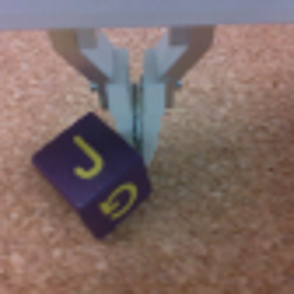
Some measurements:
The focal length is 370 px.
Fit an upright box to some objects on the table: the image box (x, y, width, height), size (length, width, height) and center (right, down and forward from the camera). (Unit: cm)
- purple letter cube: [32, 112, 118, 126]; [3.4, 3.3, 4.1]; [-2.2, 1.6, 16.2] cm

